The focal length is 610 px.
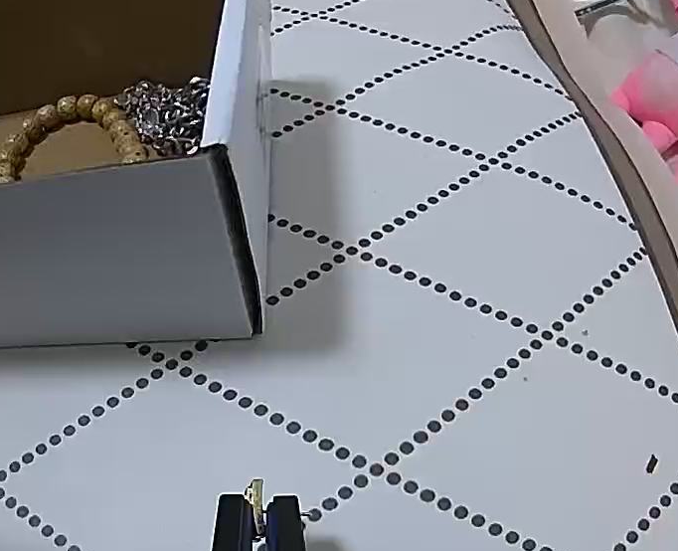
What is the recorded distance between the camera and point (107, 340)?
0.541 feet

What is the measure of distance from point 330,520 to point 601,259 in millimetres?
116

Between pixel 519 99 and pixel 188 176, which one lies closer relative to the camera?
pixel 188 176

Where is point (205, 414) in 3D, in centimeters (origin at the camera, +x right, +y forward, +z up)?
(-3.5, 15.5, -3.6)

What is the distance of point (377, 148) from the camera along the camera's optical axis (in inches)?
8.30

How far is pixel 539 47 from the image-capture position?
10.21 inches

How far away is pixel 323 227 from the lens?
191 millimetres

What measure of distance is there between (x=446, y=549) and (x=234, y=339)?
3.13 inches

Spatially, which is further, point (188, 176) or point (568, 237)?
point (568, 237)

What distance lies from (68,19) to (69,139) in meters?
0.05

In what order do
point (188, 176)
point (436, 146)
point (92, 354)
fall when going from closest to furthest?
1. point (188, 176)
2. point (92, 354)
3. point (436, 146)

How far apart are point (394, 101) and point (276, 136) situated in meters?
0.05

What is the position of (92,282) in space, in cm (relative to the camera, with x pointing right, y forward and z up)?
(-5.9, 14.1, -0.1)

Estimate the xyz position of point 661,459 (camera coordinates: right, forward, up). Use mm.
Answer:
(90, 147, -46)

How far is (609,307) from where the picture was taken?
174 millimetres

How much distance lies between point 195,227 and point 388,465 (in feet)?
0.24

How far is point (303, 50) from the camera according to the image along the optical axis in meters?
0.25

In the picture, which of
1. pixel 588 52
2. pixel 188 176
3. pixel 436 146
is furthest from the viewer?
pixel 588 52

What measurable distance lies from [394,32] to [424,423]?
0.17m

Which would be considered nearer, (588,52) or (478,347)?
(478,347)

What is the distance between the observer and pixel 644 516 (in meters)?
0.14

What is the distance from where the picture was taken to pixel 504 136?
0.21m

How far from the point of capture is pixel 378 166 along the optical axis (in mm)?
206
